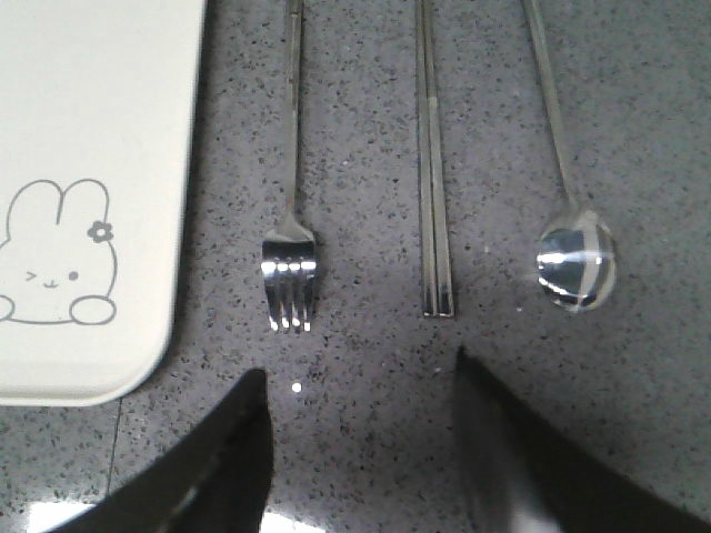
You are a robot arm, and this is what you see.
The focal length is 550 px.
- If the shiny spoon handle at (x=544, y=60) and the fork at (x=290, y=243) were packed into a tray keeping their left-to-right order from the photo, which end would the shiny spoon handle at (x=544, y=60) go in, left or right?
- right
- Suppose the wrist-camera picture is spun 180 degrees. Of the shiny spoon handle at (x=544, y=60) or the fork at (x=290, y=243), which ends up closer to the image's top?
- the fork
- A mislabeled point sits on the shiny spoon handle at (x=544, y=60) although it was supposed to mark the fork at (x=290, y=243). Is the mistake an offset to the right or left?
- right
- If you rotated this photo by 180 degrees, would the fork at (x=290, y=243) be the lower of the two, compared with the shiny spoon handle at (x=544, y=60)?
- no
